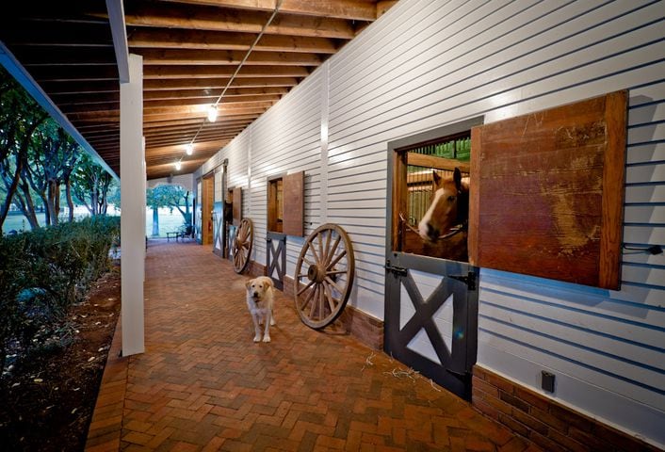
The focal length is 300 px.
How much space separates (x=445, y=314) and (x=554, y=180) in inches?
63.6

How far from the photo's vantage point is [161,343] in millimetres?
3973

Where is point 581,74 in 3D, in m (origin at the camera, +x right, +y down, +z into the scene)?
(1.72, -1.04, 2.06)

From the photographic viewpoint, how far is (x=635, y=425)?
1.83m

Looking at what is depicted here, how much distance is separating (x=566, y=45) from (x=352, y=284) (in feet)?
11.2

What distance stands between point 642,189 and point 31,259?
7488mm

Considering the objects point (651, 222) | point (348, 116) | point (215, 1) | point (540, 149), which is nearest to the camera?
point (651, 222)

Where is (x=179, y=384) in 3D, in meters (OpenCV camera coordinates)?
(-1.55, 1.60, 3.02)

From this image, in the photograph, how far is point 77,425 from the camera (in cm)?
251

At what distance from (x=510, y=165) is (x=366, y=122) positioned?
2284 millimetres

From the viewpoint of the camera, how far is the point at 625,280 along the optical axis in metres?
1.86

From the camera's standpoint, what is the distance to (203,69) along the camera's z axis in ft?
17.0

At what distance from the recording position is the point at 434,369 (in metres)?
3.13

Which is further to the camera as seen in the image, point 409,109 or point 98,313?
point 98,313

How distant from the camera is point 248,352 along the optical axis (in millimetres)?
3717

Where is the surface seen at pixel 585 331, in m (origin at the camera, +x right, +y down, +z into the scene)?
(1.73, 0.72, 2.04)

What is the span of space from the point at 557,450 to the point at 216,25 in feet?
18.1

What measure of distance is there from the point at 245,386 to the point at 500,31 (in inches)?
159

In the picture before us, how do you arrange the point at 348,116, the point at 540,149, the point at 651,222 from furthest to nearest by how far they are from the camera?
the point at 348,116
the point at 540,149
the point at 651,222

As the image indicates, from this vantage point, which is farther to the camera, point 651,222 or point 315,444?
point 315,444

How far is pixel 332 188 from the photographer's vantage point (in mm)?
4934

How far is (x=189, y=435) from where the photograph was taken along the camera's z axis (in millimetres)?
2326
